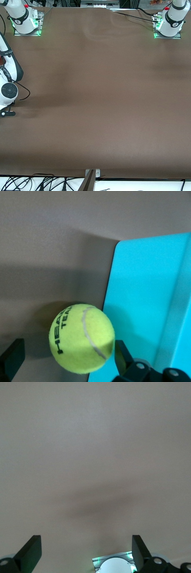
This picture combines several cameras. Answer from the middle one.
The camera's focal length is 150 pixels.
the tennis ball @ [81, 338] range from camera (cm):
13.3
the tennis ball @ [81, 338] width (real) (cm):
6.5
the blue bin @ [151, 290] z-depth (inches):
6.1
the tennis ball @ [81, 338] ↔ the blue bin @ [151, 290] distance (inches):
3.3
